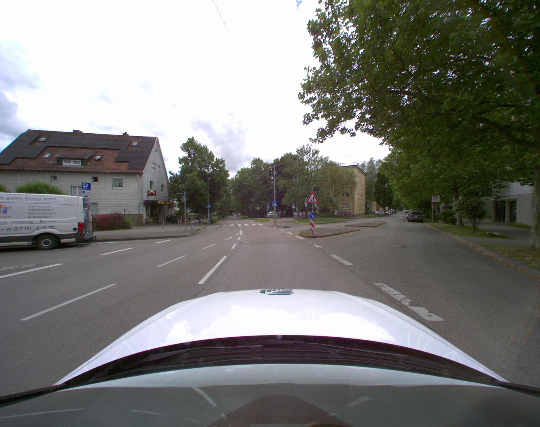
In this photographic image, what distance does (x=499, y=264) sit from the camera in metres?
5.55

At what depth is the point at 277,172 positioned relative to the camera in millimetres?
62119

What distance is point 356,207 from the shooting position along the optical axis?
51841mm

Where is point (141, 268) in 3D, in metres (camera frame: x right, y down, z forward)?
(-3.90, 1.62, 5.98)

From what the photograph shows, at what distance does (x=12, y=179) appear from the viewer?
70.9ft

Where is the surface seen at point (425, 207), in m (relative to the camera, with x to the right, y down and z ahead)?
(28.88, -0.99, 38.36)

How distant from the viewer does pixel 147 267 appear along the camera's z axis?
5.96 m

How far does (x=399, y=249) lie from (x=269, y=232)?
9751mm

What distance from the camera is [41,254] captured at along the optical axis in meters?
8.14

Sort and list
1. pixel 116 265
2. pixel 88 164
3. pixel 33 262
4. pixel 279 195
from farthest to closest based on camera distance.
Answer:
pixel 279 195, pixel 88 164, pixel 33 262, pixel 116 265

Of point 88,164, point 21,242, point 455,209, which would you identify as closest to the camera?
point 21,242

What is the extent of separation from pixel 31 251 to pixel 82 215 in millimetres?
2232

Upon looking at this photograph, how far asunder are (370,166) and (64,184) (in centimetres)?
7909

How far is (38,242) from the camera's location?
9.03 m

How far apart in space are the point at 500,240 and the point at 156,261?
1627 centimetres

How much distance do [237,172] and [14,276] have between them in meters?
62.4

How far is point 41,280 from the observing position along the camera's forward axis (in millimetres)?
5004

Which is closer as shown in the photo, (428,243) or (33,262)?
(33,262)

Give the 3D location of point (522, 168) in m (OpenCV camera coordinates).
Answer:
(18.34, -3.20, 14.91)

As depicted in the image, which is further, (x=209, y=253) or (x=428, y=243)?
(x=428, y=243)

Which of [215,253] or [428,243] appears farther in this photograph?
[428,243]

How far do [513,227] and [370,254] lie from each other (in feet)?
70.5

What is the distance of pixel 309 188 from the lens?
29.7 metres
